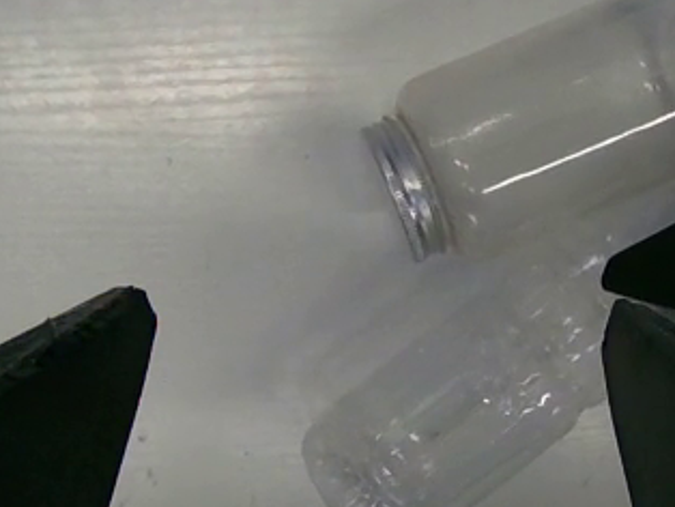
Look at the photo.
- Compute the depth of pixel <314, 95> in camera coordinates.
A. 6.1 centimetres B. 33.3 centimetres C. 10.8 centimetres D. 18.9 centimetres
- B
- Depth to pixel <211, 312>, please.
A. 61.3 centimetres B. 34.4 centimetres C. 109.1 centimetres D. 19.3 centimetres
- B
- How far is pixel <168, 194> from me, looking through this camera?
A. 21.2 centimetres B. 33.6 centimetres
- B
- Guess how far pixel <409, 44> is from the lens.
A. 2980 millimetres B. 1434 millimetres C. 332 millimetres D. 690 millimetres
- C
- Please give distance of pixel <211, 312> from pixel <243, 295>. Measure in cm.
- 1.4 centimetres
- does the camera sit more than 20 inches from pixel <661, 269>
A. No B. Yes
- A
